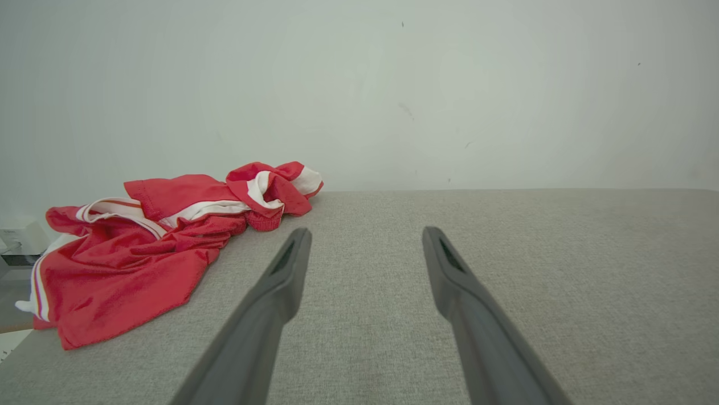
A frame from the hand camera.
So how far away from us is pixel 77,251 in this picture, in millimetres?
222 millimetres

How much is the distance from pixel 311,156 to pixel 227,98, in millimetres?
212 millimetres

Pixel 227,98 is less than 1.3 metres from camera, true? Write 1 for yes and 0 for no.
1

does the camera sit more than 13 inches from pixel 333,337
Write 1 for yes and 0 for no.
0

